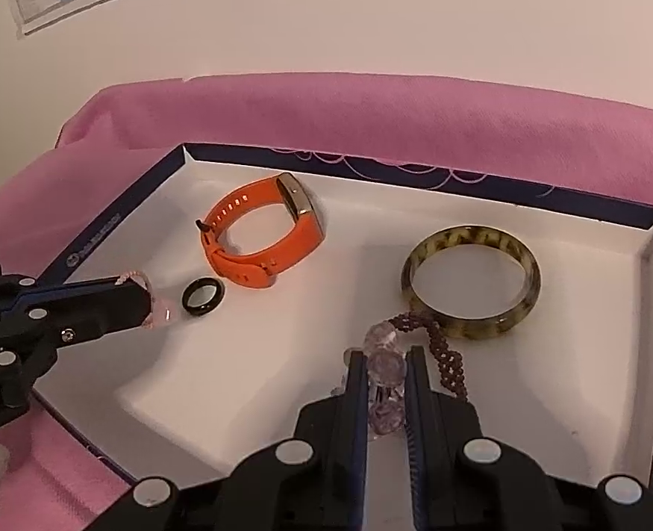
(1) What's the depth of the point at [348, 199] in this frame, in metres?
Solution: 0.254 metres from the camera.
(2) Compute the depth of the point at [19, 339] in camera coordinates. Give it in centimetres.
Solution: Close to 12.3 centimetres.
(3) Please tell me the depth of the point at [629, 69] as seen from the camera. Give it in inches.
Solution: Roughly 8.2 inches.
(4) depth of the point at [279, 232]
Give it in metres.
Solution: Looks like 0.257 metres.
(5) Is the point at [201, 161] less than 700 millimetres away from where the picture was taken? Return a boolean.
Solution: True
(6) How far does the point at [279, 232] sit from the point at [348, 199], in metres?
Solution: Roughly 0.043 metres.
